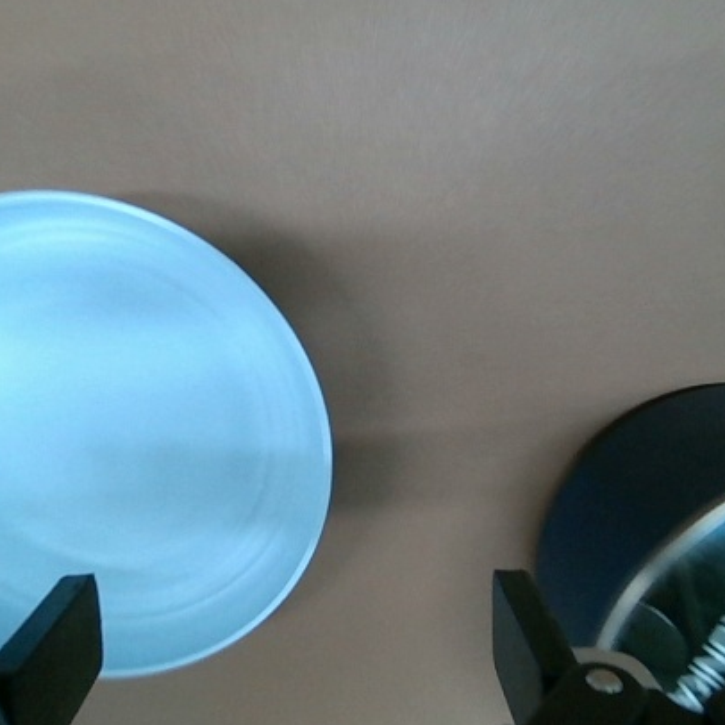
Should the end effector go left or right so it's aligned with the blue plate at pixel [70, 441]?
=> left
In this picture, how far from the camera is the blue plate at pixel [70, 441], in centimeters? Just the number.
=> 28.4
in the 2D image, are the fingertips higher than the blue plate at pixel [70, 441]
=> no
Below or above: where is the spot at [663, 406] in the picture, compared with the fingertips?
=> above
